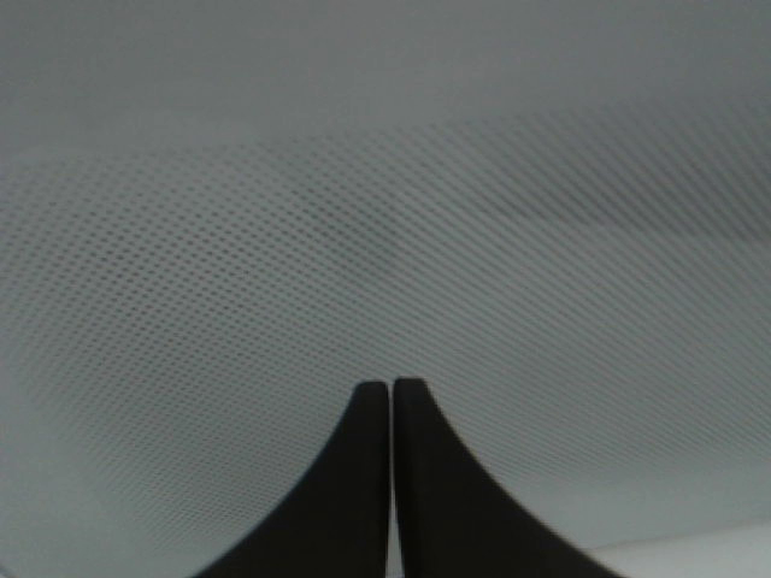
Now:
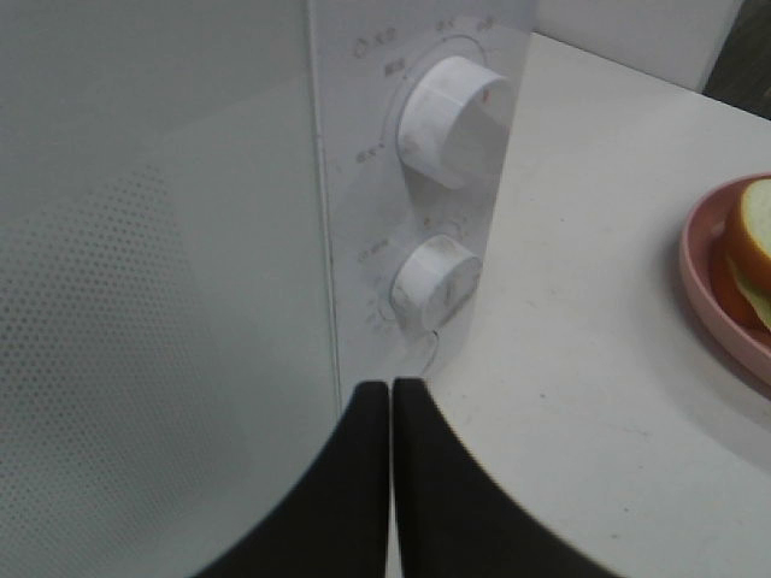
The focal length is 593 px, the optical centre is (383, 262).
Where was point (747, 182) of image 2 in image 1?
out of view
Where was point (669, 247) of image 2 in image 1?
out of view
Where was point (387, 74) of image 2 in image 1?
out of view
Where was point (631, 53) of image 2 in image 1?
out of view
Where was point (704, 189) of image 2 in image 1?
out of view
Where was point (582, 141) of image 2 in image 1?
out of view
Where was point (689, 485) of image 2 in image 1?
out of view
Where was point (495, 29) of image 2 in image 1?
out of view
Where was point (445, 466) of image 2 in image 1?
on the gripper
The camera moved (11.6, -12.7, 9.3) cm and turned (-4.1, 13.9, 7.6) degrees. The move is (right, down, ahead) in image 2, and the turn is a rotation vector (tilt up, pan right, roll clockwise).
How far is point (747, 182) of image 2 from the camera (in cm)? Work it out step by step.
Same point in image 1: out of view, so can't triangulate
Depth ≈ 42.8 cm
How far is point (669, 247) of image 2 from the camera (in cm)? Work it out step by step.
Same point in image 1: out of view, so can't triangulate
Depth ≈ 45.0 cm
